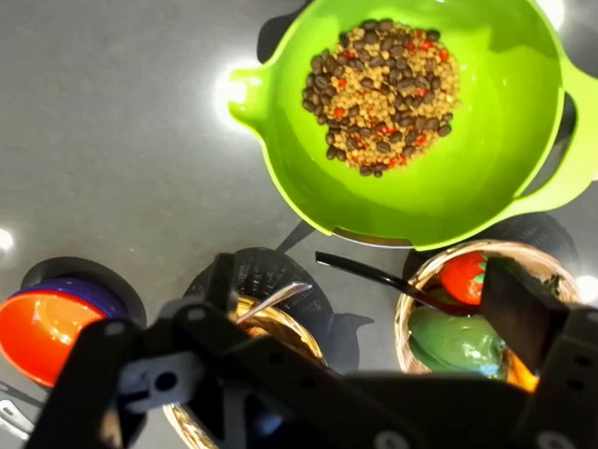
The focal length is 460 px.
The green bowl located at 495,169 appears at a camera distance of 13 in.
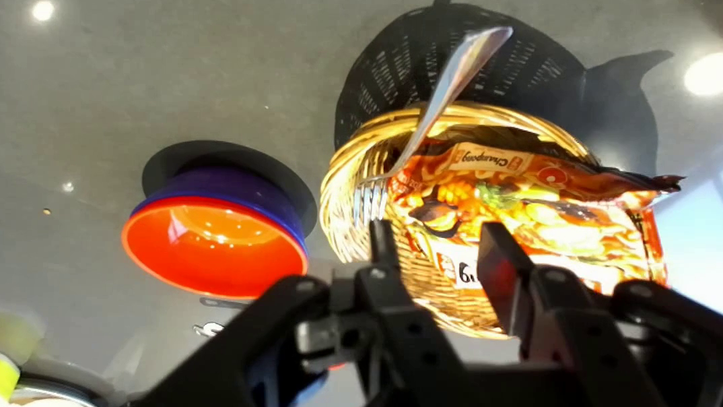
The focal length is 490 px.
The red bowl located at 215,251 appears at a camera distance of 17 in.
